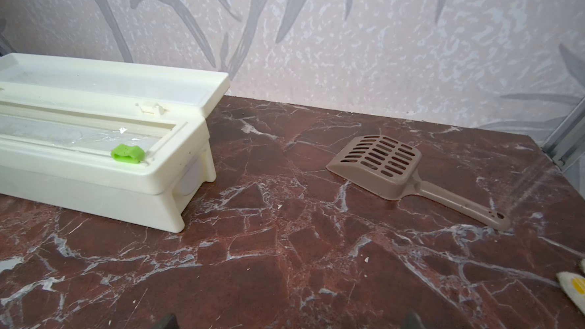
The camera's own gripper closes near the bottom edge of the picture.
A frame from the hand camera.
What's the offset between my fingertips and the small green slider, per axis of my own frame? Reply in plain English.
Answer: 12.8 cm to the left, 3.8 cm up and 10.4 cm forward to reach the small green slider.
